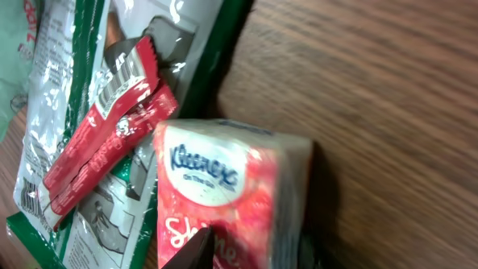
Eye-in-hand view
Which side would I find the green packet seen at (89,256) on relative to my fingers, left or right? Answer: left
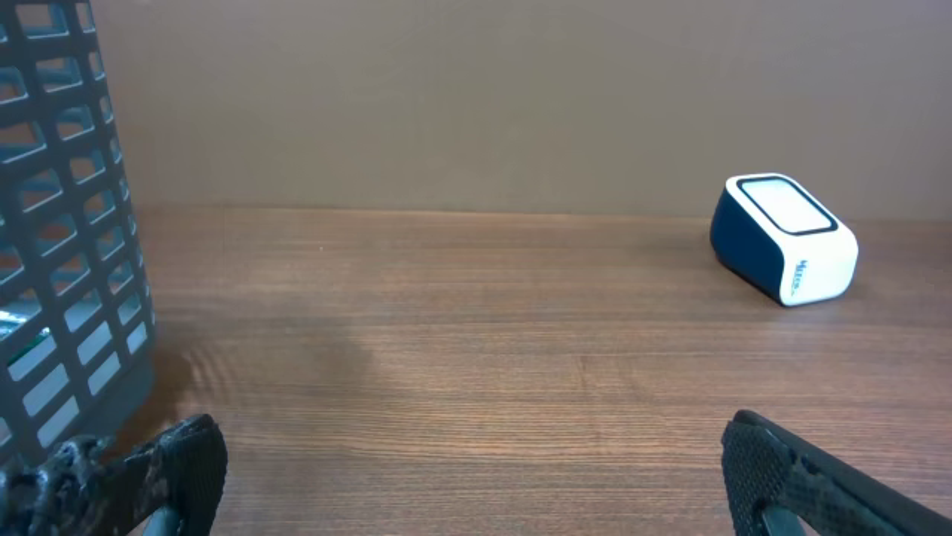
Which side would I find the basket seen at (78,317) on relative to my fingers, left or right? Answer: left
